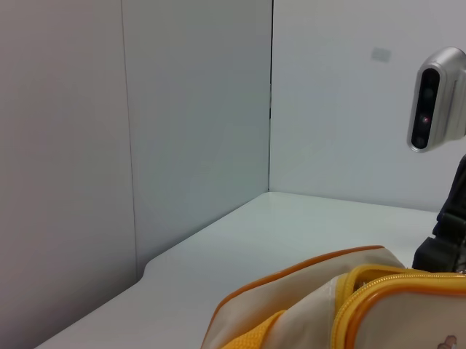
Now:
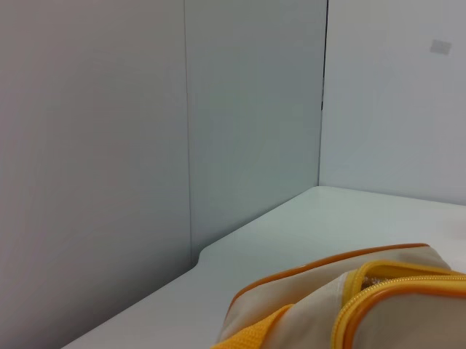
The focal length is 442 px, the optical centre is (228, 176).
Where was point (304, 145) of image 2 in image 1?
[254, 152]
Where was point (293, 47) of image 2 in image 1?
[239, 54]
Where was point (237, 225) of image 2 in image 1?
[185, 234]
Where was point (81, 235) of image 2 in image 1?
[12, 253]
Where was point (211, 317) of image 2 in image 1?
[155, 333]
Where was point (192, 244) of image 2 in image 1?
[138, 257]
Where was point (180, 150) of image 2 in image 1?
[122, 160]
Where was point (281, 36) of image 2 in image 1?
[226, 43]
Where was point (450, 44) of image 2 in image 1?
[390, 52]
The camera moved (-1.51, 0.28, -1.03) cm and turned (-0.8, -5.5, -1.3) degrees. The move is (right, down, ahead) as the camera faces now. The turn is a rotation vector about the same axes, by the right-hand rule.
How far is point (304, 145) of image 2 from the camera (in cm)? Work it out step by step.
Match in image 1: (254, 152)
Lens distortion: small
Corrected for the turn = (254, 152) rotated by (0.8, 5.5, 1.3) degrees = (298, 147)
Shift in x = 298 - 304 = -6 px, too small to triangulate
Estimated depth ≈ 84.4 cm
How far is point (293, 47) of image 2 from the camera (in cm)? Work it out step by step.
Match in image 1: (239, 54)
Lens distortion: small
Corrected for the turn = (239, 54) rotated by (0.8, 5.5, 1.3) degrees = (285, 47)
Shift in x = 285 - 293 = -8 px, too small to triangulate
Estimated depth ≈ 74.7 cm
